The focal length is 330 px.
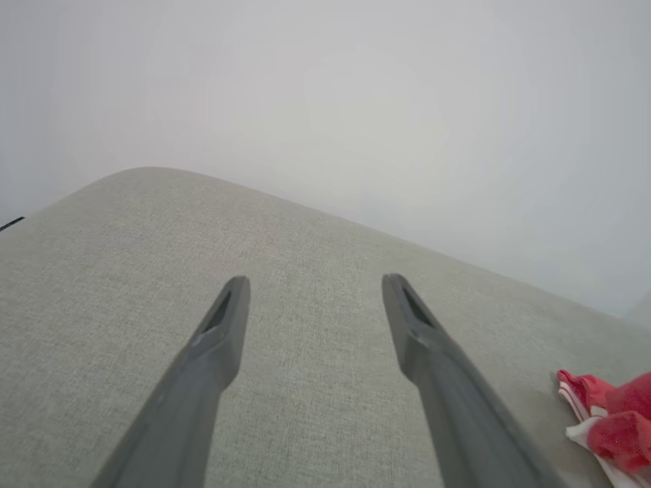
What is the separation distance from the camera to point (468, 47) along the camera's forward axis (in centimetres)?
50.6

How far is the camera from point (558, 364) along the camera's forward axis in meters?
0.334

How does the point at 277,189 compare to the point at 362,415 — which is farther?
the point at 277,189

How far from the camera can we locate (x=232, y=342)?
3.31 inches

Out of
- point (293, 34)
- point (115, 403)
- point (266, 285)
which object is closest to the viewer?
point (115, 403)

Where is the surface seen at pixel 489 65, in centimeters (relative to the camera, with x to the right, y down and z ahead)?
(26.1, -28.4, 51.8)

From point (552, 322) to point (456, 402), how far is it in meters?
0.424

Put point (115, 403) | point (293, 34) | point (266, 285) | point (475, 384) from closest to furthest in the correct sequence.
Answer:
point (475, 384)
point (115, 403)
point (266, 285)
point (293, 34)

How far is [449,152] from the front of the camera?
0.598 m

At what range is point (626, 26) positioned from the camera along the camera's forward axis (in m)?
0.474

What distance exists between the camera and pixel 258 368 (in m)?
0.231

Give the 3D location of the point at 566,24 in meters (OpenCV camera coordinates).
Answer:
(0.363, -0.332, 0.481)

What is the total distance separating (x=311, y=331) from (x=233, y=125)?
0.461 metres

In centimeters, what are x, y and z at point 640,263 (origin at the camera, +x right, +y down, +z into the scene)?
(66.8, 4.2, 69.7)

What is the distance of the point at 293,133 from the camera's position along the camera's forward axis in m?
0.597

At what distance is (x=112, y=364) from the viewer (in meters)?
0.205

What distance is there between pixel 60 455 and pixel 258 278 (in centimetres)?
18.0

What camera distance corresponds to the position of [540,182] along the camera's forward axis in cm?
61.8

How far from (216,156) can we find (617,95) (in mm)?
702

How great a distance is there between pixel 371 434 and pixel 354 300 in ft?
0.408

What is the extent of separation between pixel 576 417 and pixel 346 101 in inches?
20.28

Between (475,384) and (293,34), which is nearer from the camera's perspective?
(475,384)
